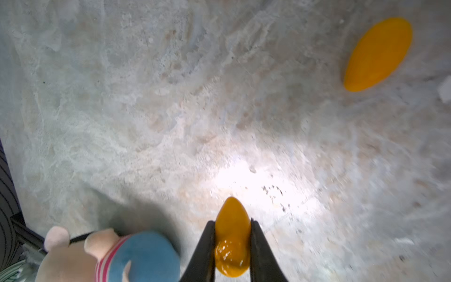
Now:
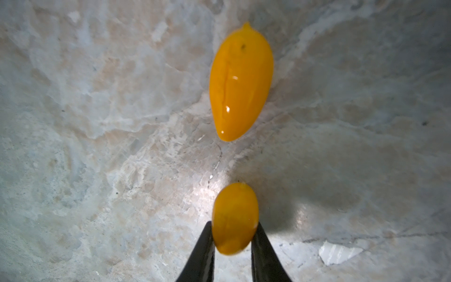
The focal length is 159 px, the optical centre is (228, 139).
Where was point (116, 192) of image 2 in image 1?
[232, 57]
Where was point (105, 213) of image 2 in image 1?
[212, 83]
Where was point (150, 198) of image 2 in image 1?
[268, 57]
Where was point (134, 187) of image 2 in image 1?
[254, 48]
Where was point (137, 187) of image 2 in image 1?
[257, 47]
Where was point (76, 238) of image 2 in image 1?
[173, 117]
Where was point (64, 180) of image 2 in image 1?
[177, 53]
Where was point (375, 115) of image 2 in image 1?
out of view
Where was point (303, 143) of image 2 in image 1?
out of view
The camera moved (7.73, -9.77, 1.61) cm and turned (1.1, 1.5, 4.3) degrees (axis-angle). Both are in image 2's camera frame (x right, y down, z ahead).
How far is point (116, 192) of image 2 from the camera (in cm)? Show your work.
Same point in image 1: (232, 57)
Lens distortion: small, but non-square pixels can throw off triangulation
Depth by eye ≈ 11.7 cm
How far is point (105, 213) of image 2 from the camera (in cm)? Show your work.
Same point in image 1: (212, 83)
Lens distortion: small, but non-square pixels can throw off triangulation
Depth by eye ≈ 12.6 cm
